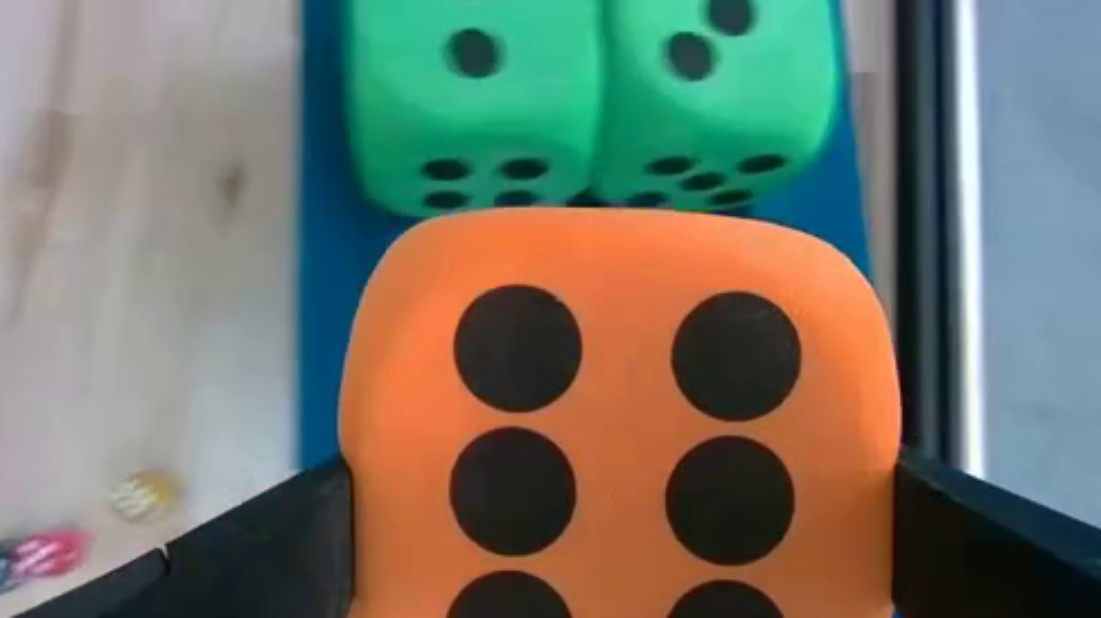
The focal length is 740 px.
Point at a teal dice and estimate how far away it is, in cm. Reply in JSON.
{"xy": [623, 80], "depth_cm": 23.1}
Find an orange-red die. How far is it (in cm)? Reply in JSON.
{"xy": [619, 395], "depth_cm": 9.8}
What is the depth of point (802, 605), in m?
0.099
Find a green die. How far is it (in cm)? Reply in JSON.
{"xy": [472, 34], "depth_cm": 22.1}
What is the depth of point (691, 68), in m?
0.230
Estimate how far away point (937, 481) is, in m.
0.092
